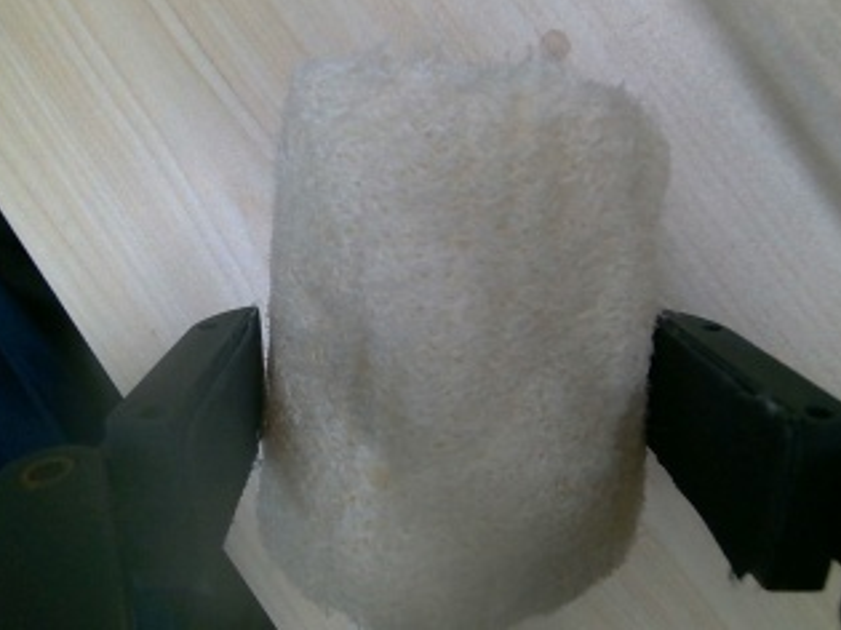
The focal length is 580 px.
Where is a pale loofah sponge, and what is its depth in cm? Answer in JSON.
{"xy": [473, 174], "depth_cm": 6.9}
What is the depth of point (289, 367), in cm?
8.3
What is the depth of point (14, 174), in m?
0.173
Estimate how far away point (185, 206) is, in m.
0.155
